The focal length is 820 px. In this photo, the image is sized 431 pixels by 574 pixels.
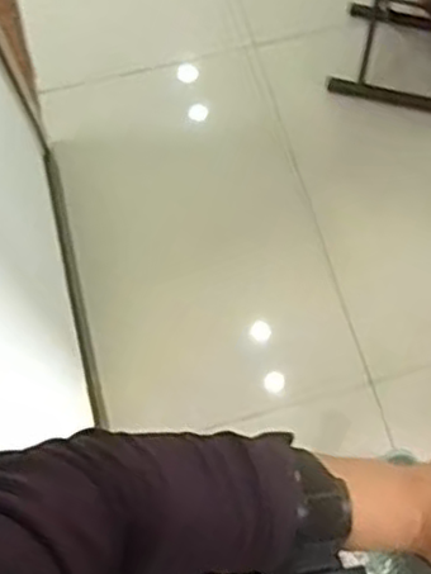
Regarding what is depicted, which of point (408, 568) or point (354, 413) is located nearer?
point (408, 568)

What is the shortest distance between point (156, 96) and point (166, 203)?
246 millimetres

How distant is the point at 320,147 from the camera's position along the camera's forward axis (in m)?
1.92

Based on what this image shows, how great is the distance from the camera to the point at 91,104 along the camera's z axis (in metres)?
1.86

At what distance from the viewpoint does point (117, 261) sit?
1.88 m

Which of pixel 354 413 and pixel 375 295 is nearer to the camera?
pixel 354 413

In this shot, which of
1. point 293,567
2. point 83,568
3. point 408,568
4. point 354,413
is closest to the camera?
point 83,568

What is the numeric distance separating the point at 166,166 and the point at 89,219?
0.22 meters

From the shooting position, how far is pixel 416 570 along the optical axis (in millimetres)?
1156

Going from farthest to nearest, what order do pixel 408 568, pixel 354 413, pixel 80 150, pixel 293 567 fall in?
pixel 80 150 > pixel 354 413 > pixel 408 568 > pixel 293 567

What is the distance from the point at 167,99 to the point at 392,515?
5.187 feet

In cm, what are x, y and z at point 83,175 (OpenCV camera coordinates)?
(-29.3, -24.8, 185.9)

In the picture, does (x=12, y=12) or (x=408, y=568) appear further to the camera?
(x=12, y=12)

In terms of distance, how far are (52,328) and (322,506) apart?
0.87m

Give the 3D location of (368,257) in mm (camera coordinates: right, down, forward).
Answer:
(366, -70, 1944)

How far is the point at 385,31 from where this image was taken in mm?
1659

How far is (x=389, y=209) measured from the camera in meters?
1.87

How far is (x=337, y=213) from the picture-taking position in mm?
1939

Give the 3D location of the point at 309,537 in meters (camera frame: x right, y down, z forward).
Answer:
(0.052, 0.139, 0.452)

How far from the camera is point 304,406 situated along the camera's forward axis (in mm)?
1486

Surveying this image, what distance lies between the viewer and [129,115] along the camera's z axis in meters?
1.90

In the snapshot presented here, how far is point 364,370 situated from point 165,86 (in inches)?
34.78

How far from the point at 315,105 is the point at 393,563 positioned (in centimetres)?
108.0
